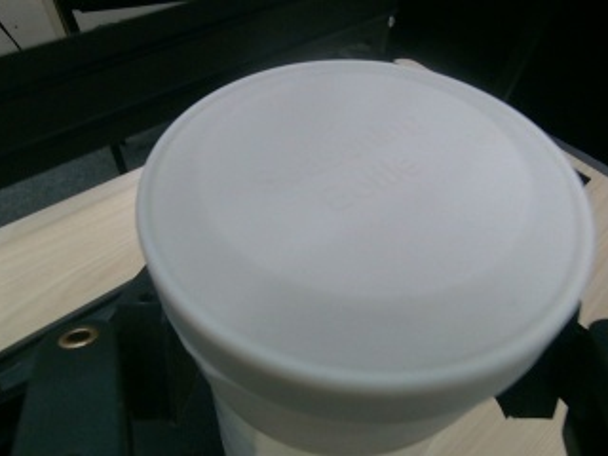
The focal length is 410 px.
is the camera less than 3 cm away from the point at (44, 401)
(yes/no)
no

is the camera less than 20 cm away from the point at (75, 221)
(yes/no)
no

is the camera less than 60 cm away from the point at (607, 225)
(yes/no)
yes

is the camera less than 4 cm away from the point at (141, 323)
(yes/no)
no

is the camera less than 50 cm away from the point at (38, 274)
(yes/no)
yes

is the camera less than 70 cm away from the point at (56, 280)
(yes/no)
yes

